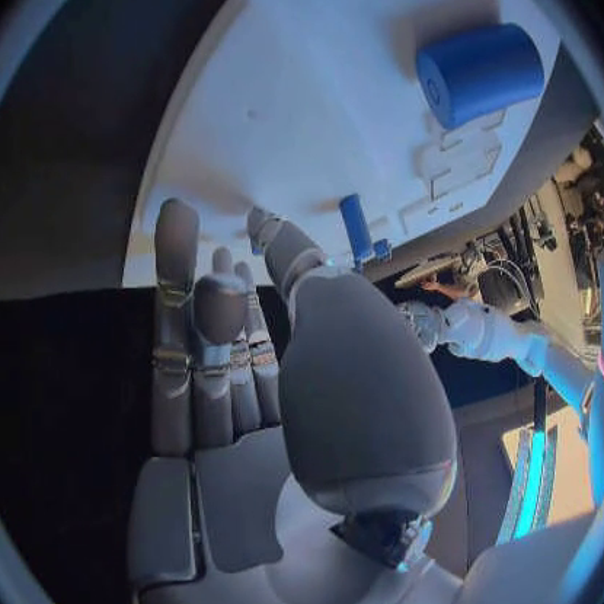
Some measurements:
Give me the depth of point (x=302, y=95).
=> It's 6.3 centimeters away.
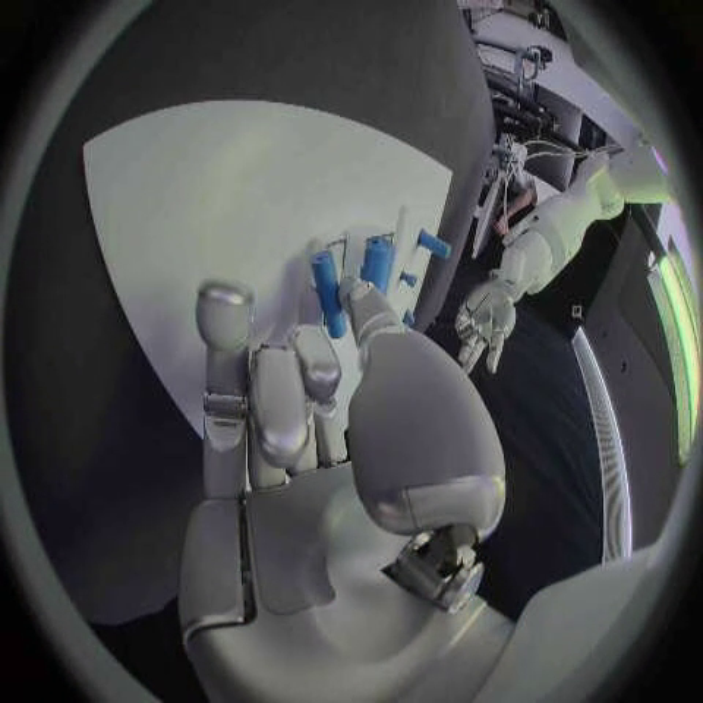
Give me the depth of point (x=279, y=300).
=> It's 12.8 centimeters away.
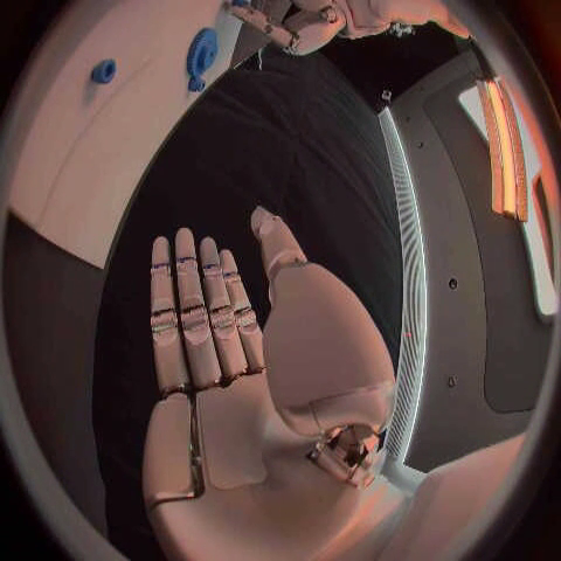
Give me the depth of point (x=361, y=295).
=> It's 91.1 centimeters away.
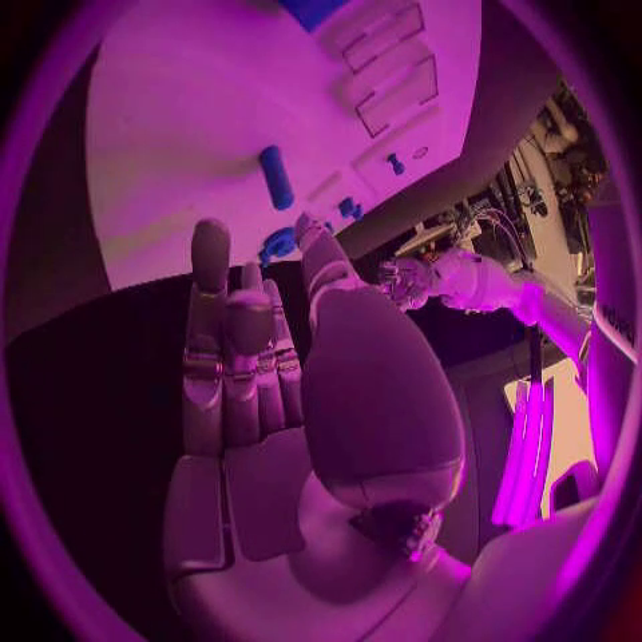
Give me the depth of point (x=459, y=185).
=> It's 34.7 centimeters away.
